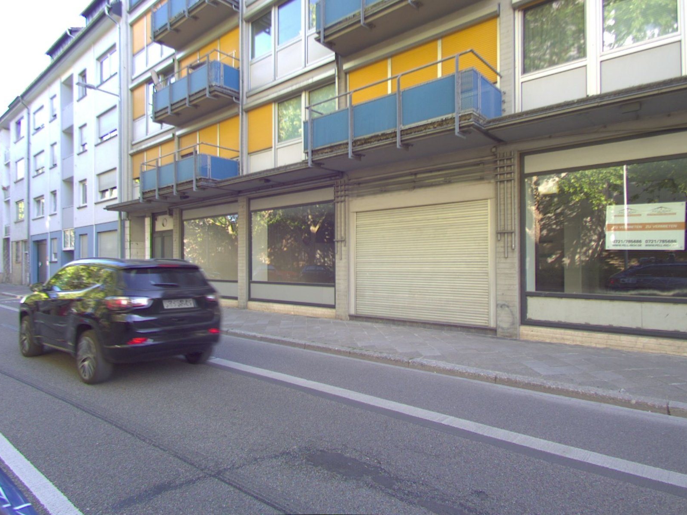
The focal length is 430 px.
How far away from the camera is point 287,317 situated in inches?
445

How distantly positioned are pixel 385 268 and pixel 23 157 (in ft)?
102

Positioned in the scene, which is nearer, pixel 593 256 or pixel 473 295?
pixel 473 295

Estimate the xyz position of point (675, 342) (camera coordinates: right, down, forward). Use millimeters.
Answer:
(4936, 1234, 6575)

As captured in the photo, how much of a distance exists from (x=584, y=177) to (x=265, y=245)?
8865mm

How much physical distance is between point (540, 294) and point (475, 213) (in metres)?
1.87

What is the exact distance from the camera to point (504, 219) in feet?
26.5

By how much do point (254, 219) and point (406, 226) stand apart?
220 inches

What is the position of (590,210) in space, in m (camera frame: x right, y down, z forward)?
(7.18, -1.35, 12.77)

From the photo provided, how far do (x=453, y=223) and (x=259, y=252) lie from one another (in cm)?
665

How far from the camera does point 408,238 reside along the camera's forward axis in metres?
9.47

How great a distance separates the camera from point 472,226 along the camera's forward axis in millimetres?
8597

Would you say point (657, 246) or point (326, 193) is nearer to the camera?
point (657, 246)

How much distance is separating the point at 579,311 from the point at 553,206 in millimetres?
5820

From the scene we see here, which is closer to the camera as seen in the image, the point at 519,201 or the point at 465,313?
the point at 519,201

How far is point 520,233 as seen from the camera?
7918 millimetres

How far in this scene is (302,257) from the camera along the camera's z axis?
2050cm

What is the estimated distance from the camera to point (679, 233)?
660cm

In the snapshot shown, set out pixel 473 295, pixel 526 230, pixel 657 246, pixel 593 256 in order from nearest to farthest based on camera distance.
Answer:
1. pixel 657 246
2. pixel 526 230
3. pixel 473 295
4. pixel 593 256

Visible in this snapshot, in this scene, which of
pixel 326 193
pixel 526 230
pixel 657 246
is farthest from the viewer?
pixel 326 193

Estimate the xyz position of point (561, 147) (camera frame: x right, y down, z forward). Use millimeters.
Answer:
(3730, -1834, 7486)

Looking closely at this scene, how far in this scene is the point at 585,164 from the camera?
728 cm

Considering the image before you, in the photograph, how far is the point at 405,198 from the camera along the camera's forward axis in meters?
9.52
